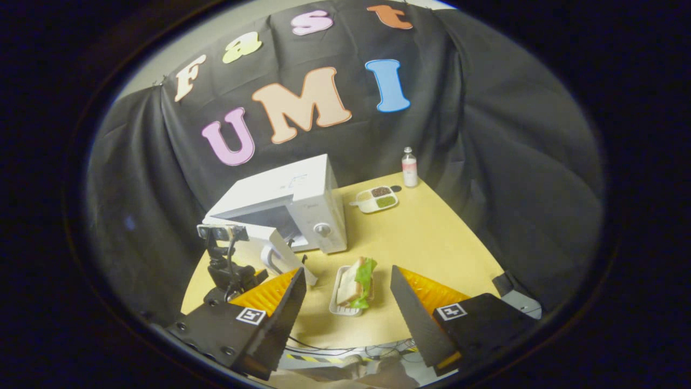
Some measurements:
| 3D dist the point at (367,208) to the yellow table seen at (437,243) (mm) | 313 |
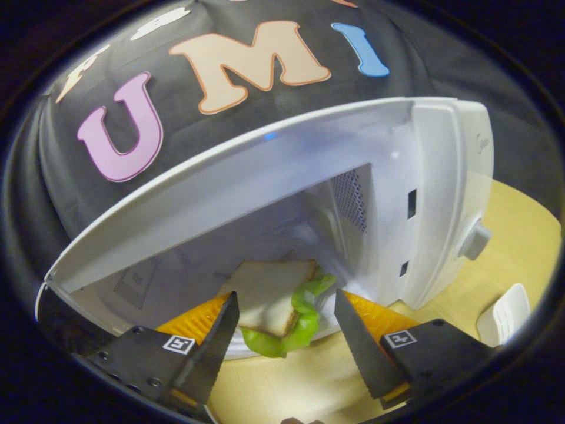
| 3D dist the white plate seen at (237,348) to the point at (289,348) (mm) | 81 |
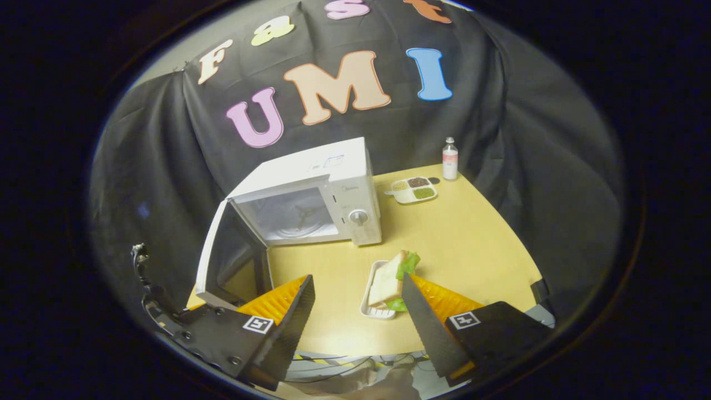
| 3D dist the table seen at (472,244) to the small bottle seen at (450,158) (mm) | 386 |
